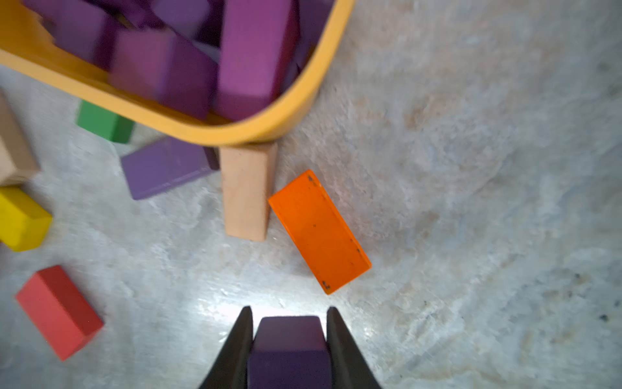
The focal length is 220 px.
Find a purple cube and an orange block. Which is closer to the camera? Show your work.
Purple cube: at (171, 162), depth: about 13.9 cm
Orange block: at (303, 207), depth: about 10.7 cm
Compare the depths: 10.7 < 13.9
Closer: orange block
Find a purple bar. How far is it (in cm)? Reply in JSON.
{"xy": [87, 29], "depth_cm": 11.7}
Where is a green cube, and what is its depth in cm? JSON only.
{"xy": [98, 120], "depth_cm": 13.8}
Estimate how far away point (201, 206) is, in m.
0.15
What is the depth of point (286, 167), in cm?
13.9
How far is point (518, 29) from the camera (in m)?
0.12
